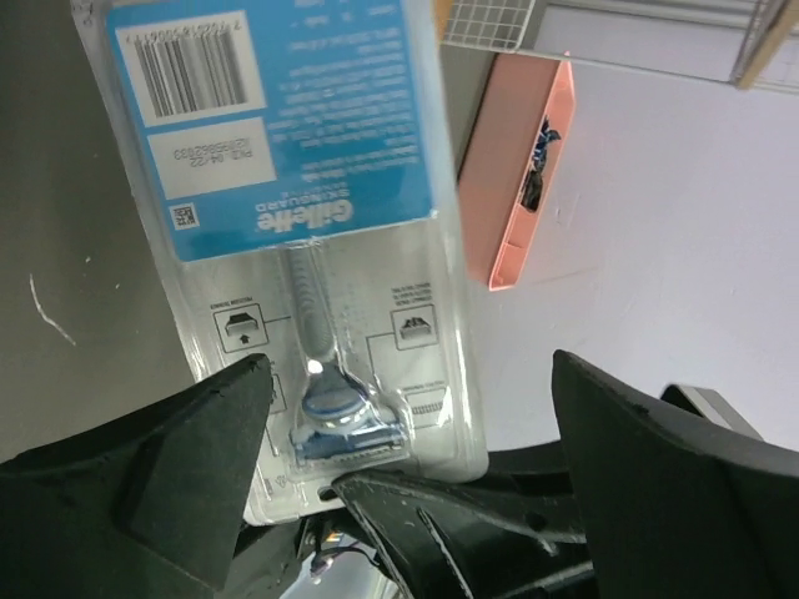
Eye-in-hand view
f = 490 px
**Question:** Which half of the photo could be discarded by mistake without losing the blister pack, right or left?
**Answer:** right

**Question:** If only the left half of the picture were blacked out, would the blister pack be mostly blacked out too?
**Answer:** yes

